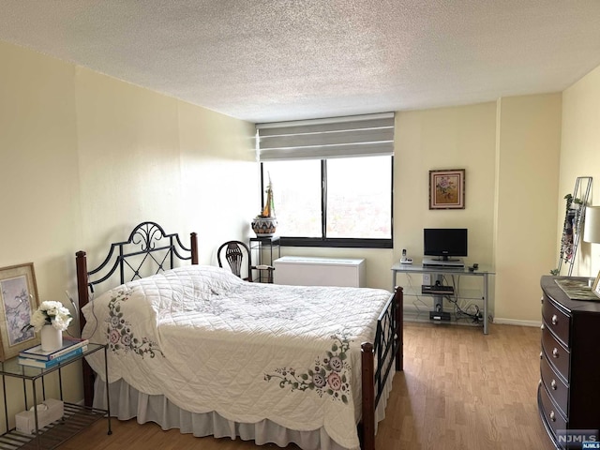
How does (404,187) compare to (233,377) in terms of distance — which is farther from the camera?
(404,187)

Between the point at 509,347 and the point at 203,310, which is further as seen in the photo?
the point at 509,347

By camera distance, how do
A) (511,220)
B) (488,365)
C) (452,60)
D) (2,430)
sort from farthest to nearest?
(511,220) > (488,365) > (452,60) > (2,430)

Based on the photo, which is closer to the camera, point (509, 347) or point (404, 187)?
point (509, 347)

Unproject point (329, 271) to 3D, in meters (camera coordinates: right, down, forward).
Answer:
(0.37, 0.58, 5.25)

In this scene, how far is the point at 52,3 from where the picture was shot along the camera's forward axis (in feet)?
6.83

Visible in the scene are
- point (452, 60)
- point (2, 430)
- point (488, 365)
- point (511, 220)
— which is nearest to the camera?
point (2, 430)

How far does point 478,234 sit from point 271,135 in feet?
9.78

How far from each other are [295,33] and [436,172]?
312 centimetres

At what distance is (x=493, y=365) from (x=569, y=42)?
2639mm

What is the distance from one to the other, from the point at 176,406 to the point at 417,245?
11.6 feet

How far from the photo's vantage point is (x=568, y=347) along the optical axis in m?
2.29

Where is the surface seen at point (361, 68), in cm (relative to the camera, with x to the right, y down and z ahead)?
(49, -124, 334)

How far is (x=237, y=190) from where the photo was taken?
5.45m

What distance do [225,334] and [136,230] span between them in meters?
1.44

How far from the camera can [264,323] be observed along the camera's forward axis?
2.83 metres

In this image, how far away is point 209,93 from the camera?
400cm

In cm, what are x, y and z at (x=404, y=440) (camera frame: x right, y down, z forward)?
(66, 135, 264)

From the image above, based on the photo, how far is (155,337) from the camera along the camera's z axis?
2.83 meters

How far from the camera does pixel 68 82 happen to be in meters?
3.03

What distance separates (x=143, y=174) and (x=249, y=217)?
220 centimetres

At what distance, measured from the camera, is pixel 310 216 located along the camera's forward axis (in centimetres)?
586

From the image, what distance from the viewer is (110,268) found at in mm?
3416
